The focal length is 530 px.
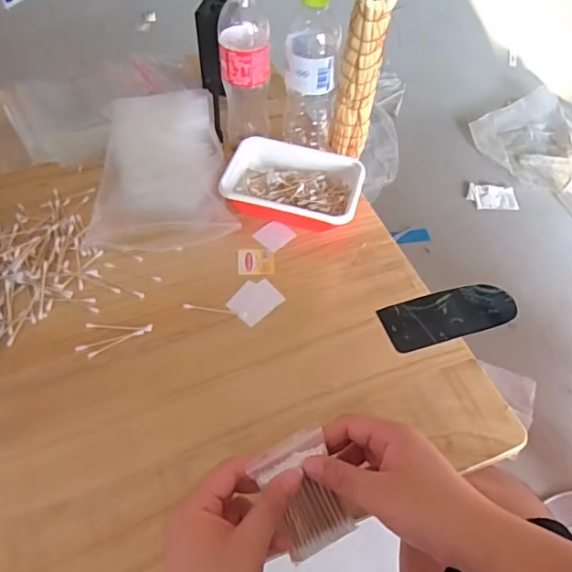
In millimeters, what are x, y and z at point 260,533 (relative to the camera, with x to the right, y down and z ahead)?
(-17, 168, 359)

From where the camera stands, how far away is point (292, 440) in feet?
1.327

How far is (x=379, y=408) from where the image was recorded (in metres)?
0.525

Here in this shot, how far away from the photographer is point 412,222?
4.390 ft

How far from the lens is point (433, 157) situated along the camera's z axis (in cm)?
142.6

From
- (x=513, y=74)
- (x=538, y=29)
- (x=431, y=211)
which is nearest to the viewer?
(x=431, y=211)

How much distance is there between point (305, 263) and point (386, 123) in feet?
3.287

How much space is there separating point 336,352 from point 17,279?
1.191 ft

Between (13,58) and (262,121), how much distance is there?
4.849ft

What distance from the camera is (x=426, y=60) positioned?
164.3 centimetres

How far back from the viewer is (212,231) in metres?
0.638

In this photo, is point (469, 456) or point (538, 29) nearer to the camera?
point (469, 456)

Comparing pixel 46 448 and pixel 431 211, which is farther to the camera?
pixel 431 211

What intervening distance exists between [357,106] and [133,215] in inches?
11.83

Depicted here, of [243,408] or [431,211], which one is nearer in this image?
[243,408]

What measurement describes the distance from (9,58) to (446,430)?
74.00 inches

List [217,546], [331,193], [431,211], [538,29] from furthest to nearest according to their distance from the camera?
[538,29] > [431,211] > [331,193] > [217,546]

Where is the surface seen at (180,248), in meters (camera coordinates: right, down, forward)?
(-0.126, -0.045, 0.627)

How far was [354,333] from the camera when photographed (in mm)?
573

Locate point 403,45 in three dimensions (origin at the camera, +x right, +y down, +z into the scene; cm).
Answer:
(37.2, -76.3, 167.2)

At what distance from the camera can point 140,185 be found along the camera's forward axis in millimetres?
656

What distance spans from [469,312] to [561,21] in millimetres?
1683

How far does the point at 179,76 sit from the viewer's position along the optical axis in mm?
794
